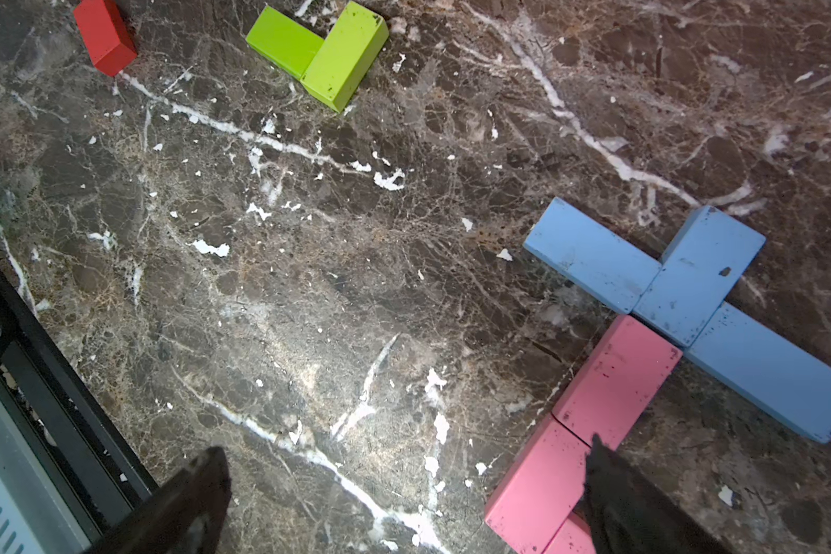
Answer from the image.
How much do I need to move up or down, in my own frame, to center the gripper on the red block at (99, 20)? Up by 4.9 inches
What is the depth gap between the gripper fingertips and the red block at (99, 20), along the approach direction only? 10.7 inches
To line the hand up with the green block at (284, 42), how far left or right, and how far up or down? Left by 3.3 inches / up by 4.2 inches
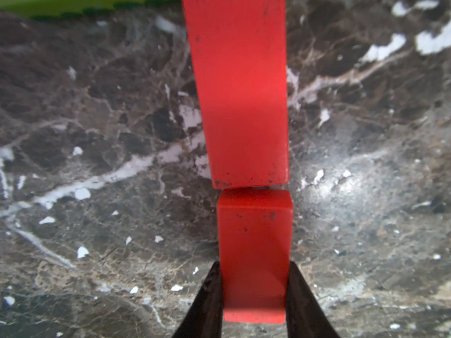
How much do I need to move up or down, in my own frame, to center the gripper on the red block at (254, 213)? Up by 1.6 inches
